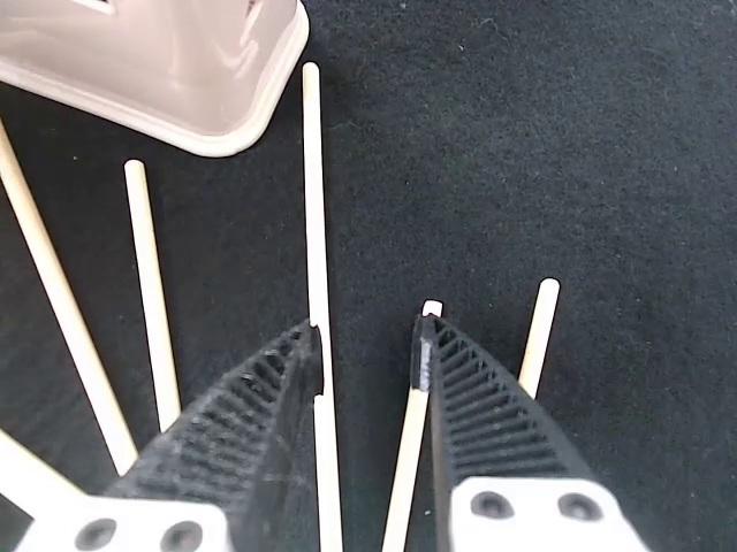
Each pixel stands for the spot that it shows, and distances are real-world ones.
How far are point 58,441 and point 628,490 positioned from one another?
16.4 centimetres

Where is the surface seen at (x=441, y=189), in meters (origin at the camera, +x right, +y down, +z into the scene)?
(0.027, -0.027, 0.178)

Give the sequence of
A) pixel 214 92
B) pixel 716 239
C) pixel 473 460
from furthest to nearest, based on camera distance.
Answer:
pixel 716 239 → pixel 214 92 → pixel 473 460

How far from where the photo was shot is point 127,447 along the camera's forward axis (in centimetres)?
14.6

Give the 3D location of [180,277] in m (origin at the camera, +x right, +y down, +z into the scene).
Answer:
(-0.056, 0.003, 0.161)

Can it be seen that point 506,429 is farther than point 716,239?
No

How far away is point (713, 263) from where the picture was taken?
17.9cm

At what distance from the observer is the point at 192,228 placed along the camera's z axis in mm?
165

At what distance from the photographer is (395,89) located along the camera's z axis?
0.613 ft

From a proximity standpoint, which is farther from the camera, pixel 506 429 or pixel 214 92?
pixel 214 92

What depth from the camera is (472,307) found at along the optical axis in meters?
0.167

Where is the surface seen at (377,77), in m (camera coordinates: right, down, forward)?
(0.006, -0.069, 0.187)

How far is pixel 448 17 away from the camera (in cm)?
19.7

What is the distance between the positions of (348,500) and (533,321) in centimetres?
7.9

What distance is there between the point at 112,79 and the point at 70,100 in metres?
0.026

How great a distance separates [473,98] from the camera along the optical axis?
18.9 cm

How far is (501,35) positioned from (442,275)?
98 mm

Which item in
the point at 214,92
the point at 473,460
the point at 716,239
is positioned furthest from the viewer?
the point at 716,239

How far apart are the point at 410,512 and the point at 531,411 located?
6.8cm

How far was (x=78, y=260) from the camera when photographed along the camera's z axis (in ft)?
0.522

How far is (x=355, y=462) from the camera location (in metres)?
0.151

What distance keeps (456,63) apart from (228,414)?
0.151 metres

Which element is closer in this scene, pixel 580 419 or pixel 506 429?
pixel 506 429
